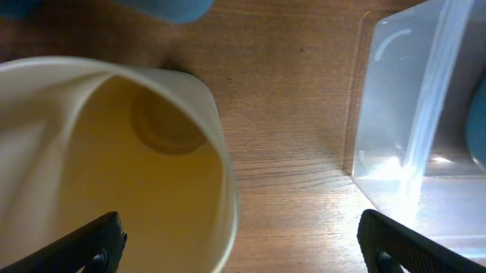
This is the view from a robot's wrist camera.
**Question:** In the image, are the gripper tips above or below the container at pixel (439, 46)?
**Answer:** below

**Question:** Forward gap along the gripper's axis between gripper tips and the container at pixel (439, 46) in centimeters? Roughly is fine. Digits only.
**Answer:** 7

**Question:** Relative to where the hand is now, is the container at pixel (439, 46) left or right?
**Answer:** right

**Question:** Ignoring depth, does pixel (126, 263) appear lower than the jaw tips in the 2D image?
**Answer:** yes

